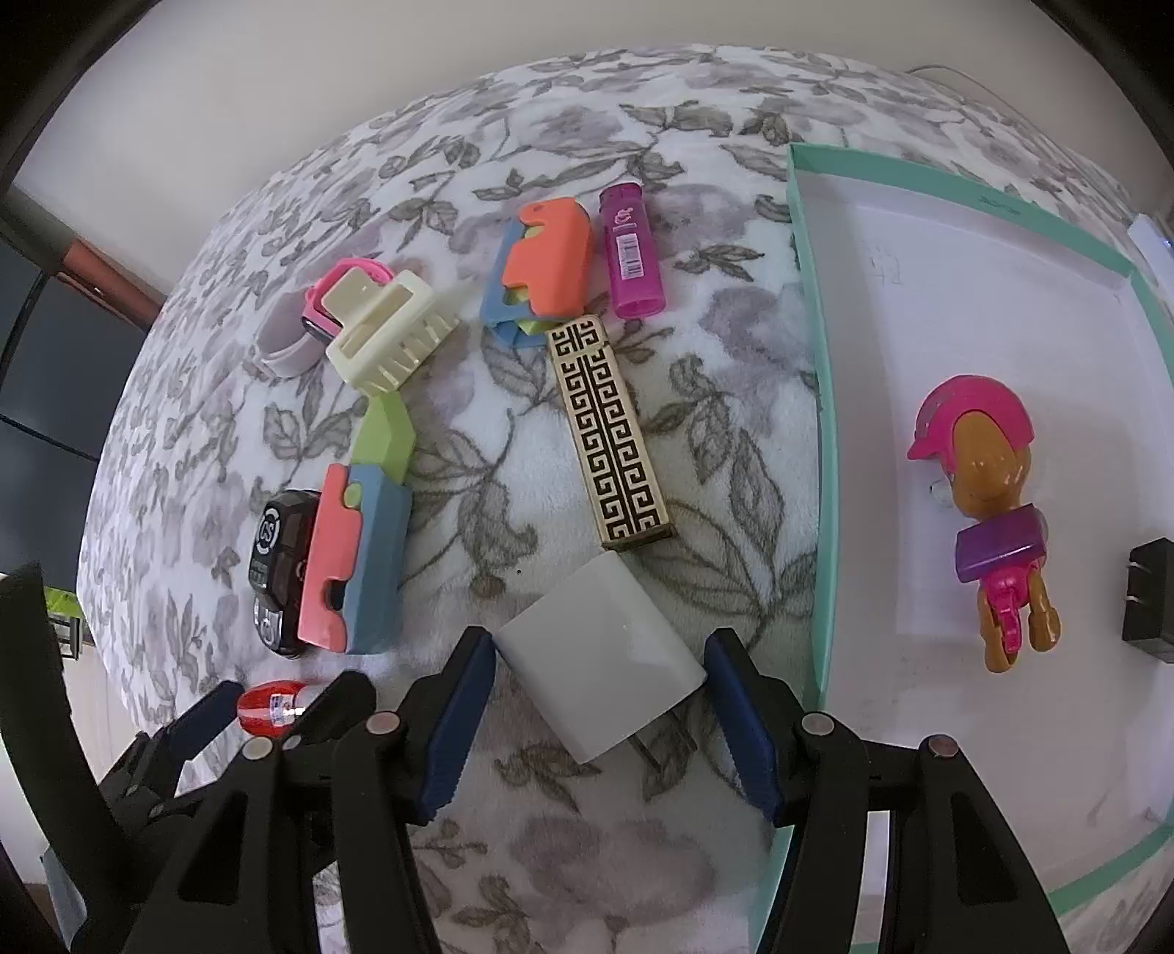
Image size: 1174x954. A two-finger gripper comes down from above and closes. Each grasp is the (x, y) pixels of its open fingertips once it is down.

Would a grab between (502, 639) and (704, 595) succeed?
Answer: No

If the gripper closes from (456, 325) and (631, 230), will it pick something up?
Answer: No

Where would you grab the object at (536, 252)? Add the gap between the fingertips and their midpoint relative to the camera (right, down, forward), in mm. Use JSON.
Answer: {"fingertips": [[496, 369], [639, 325]], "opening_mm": 55, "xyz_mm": [-11, -62, 156]}

